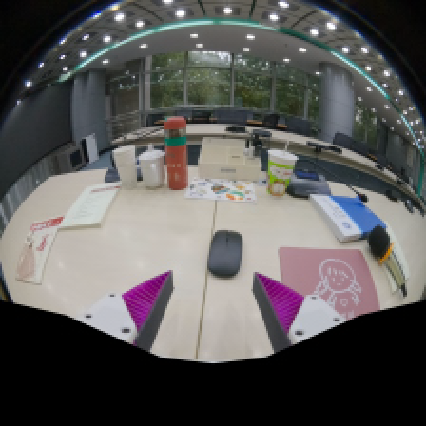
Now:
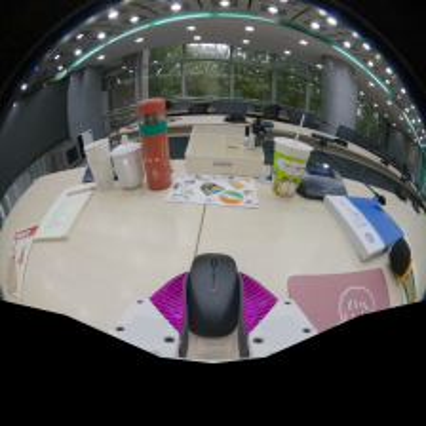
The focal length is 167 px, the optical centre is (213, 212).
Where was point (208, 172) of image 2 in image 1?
[216, 176]
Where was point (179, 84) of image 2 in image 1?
[181, 91]
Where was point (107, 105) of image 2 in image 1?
[110, 110]
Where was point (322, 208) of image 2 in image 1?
[307, 204]
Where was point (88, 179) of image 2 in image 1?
[109, 179]
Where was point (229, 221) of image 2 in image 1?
[234, 212]
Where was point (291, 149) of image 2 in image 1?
[280, 159]
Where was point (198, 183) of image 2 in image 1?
[209, 185]
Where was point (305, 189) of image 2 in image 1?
[293, 190]
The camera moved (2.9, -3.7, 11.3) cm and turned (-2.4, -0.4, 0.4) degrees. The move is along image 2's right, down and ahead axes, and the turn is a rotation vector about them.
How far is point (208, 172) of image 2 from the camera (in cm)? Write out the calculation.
Match in image 1: (216, 176)
Lens distortion: small
With the camera's turn undone = (216, 176) rotated by (2.4, 0.4, -0.4) degrees = (217, 169)
Parallax in x = 217 - 208 = 9 px, too small to triangulate
Depth ~ 46.5 cm
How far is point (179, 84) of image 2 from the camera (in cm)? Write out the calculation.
Match in image 1: (181, 91)
Lens distortion: too large to triangulate
Depth ~ 368.0 cm
